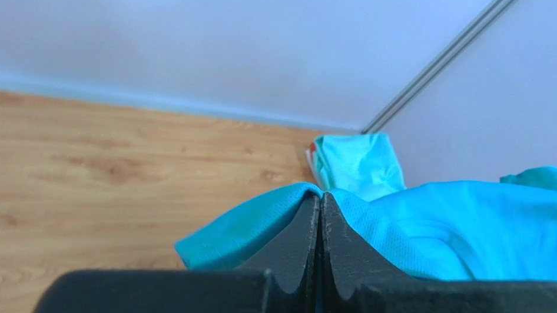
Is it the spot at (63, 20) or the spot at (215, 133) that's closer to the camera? The spot at (63, 20)
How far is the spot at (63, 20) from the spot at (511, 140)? 900 mm
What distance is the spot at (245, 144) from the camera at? 884 mm
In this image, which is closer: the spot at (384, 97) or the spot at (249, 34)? The spot at (249, 34)
